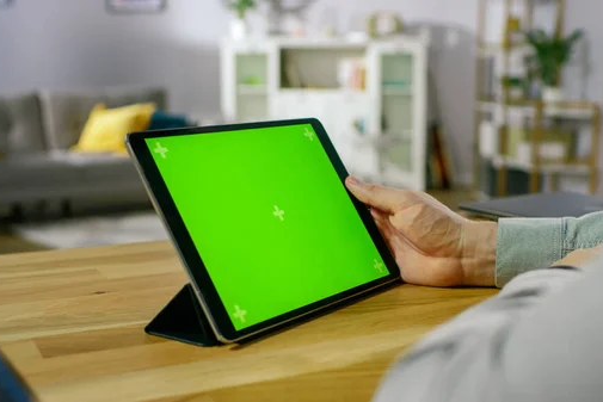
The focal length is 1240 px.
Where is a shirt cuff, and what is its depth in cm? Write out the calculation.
Pixel: (527, 246)
Edge pixels: (496, 266), (562, 223)
Apparent size = √((562 − 496)² + (266 − 223)²) = 79 px
True size ≈ 8.9 cm
Distance from the camera = focal length × true size / apparent size = 1240 × 8.9 / 79 = 139.7 cm
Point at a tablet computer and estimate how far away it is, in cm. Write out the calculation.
Pixel: (263, 222)
Edge pixels: (129, 134), (363, 294)
Apparent size = √((363 − 129)² + (294 − 134)²) = 283 px
True size ≈ 29.4 cm
Distance from the camera = focal length × true size / apparent size = 1240 × 29.4 / 283 = 128.8 cm
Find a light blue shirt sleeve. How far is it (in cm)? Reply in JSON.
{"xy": [557, 237], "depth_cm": 139.4}
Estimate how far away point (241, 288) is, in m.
1.228
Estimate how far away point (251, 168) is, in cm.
131.8
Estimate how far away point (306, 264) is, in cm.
130.0
